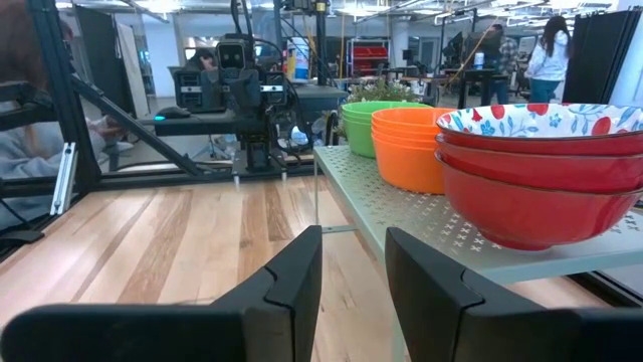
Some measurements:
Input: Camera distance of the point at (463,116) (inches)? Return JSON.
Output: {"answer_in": 9.9}
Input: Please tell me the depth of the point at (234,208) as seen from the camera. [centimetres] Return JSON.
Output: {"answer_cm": 60.1}
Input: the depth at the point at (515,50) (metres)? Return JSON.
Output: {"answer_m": 3.803}
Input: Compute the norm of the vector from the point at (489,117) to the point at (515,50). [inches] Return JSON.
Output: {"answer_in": 173.8}
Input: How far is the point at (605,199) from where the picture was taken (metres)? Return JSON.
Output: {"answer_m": 0.163}
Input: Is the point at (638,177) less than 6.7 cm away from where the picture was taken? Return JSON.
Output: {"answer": false}
